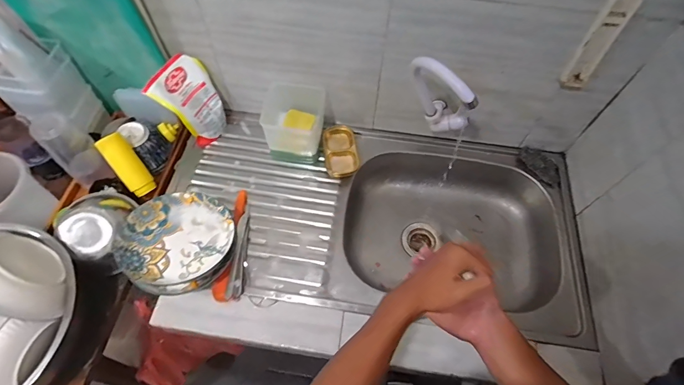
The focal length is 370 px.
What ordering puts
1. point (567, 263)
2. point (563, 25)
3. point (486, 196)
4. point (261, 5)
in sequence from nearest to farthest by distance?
point (563, 25)
point (261, 5)
point (567, 263)
point (486, 196)

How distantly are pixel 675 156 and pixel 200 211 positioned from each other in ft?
2.972

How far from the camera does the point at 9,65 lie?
2.533 feet

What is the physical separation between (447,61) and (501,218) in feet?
1.526

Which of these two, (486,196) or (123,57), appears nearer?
(123,57)

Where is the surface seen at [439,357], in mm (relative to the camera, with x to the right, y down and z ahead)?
(194, 326, 740)

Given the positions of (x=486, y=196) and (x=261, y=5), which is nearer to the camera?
(x=261, y=5)

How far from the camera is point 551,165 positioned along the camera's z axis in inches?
38.63

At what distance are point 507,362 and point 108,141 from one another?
0.920 m

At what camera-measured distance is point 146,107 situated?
0.995 metres

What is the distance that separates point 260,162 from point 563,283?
0.784 m

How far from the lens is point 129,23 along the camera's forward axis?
787mm

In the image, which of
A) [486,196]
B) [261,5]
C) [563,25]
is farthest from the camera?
[486,196]

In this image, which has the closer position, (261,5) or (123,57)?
(261,5)

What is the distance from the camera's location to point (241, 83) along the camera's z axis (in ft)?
3.083

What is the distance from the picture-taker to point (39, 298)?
2.142ft

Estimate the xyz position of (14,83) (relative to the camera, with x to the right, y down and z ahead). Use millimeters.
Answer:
(-698, -232, 798)

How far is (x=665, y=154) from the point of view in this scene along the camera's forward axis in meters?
0.648

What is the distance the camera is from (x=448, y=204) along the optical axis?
41.77 inches

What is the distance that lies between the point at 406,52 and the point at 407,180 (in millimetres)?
406

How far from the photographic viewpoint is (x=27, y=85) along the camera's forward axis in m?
0.811

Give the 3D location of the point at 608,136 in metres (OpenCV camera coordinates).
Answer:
(0.583, -0.123, 0.819)

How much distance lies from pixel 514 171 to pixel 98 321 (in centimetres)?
106.4
